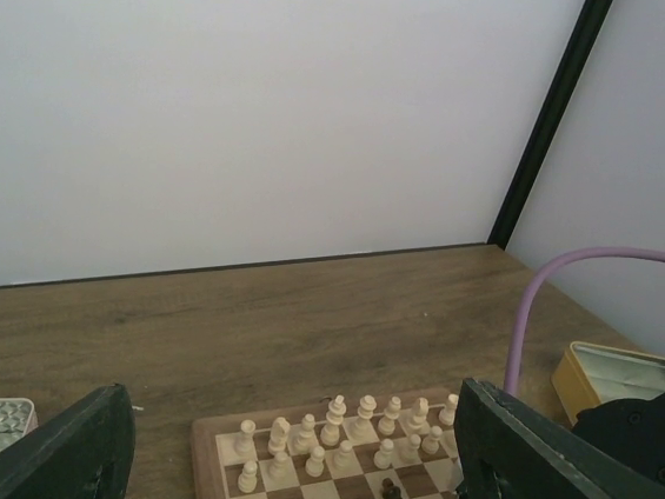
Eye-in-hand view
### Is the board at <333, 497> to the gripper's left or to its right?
right

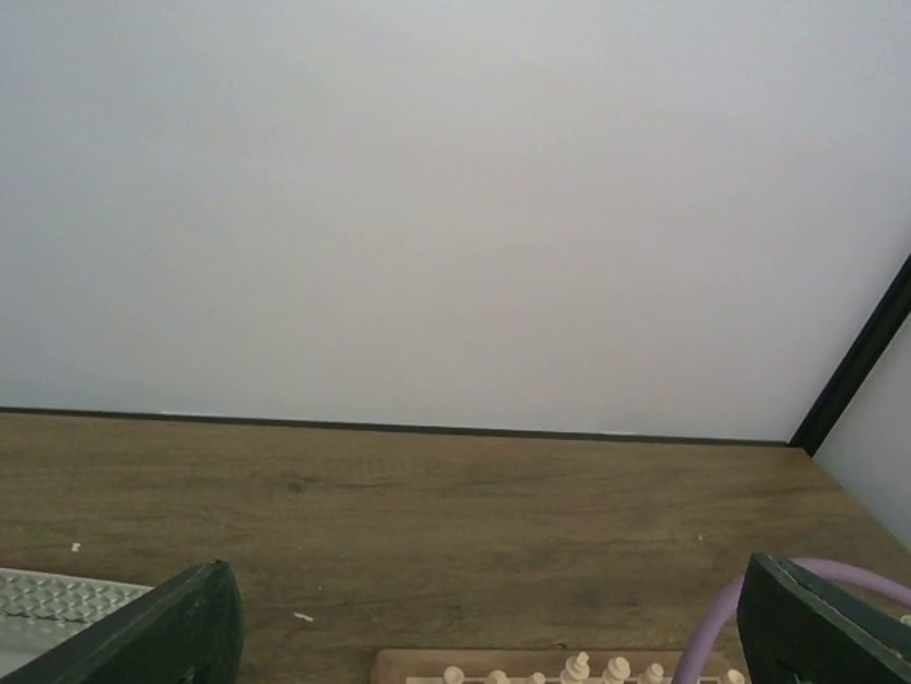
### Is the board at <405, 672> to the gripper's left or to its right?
left

